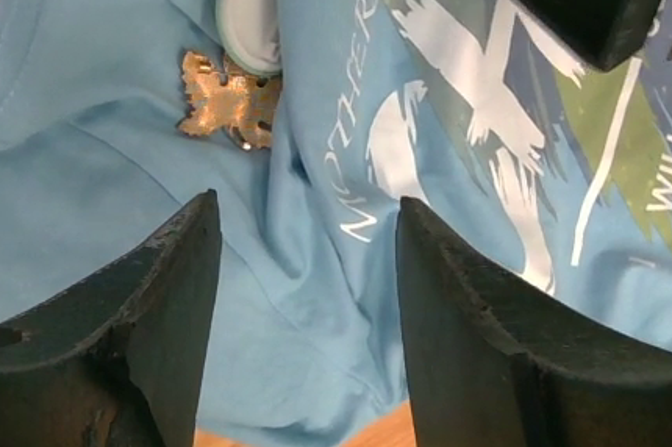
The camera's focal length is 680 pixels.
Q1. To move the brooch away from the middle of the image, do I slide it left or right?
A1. left

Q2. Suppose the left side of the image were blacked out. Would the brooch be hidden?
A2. yes

